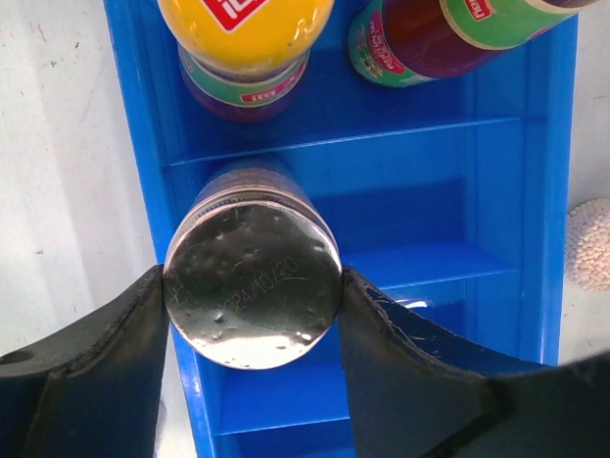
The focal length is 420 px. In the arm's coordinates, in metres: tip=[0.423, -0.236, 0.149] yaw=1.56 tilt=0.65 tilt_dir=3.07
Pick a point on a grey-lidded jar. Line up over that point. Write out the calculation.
Grey-lidded jar: pixel (253, 265)
Where the gripper would land: (255, 275)
Offset right in the image ≈ -0.001 m
Offset up in the image ≈ 0.011 m
Image right, in the arm's axes = (cos(yaw), sin(yaw)) = (cos(1.56), sin(1.56)) = (0.011, 1.000)
Image up, in the arm's axes = (-sin(yaw), cos(yaw)) = (-1.000, 0.011)
Move = offset right · image right + offset up · image up = -0.001 · (0.011, 1.000) + 0.011 · (-1.000, 0.011) = (-0.011, -0.001) m
Goal = tip + move = (0.423, -0.236) + (-0.011, -0.001) = (0.412, -0.237) m
Length of the move = √((-0.011)² + (-0.001)²) = 0.011 m
Lined up before the move (within 0.02 m)? 0.011 < 0.02, so yes
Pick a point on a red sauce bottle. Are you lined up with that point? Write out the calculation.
Red sauce bottle: pixel (429, 32)
Where the gripper would land: (255, 275)
Offset right in the image ≈ 0.063 m
Offset up in the image ≈ 0.084 m
Image right, in the arm's axes = (cos(yaw), sin(yaw)) = (cos(1.56), sin(1.56)) = (0.011, 1.000)
Image up, in the arm's axes = (-sin(yaw), cos(yaw)) = (-1.000, 0.011)
Move = offset right · image right + offset up · image up = 0.063 · (0.011, 1.000) + 0.084 · (-1.000, 0.011) = (-0.083, 0.064) m
Goal = tip + move = (0.423, -0.236) + (-0.083, 0.064) = (0.340, -0.172) m
Length of the move = √((-0.083)² + 0.064²) = 0.105 m
Lined up (within 0.02 m)? 0.105 ≥ 0.02, so no
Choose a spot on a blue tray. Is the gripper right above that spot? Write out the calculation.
Blue tray: pixel (429, 164)
Where the gripper would land: (255, 275)
Offset right in the image ≈ 0.119 m
Offset up in the image ≈ 0.028 m
Image right, in the arm's axes = (cos(yaw), sin(yaw)) = (cos(1.56), sin(1.56)) = (0.011, 1.000)
Image up, in the arm's axes = (-sin(yaw), cos(yaw)) = (-1.000, 0.011)
Move = offset right · image right + offset up · image up = 0.119 · (0.011, 1.000) + 0.028 · (-1.000, 0.011) = (-0.027, 0.119) m
Goal = tip + move = (0.423, -0.236) + (-0.027, 0.119) = (0.396, -0.117) m
Length of the move = √((-0.027)² + 0.119²) = 0.122 m
Lined up (within 0.02 m)? 0.122 ≥ 0.02, so no
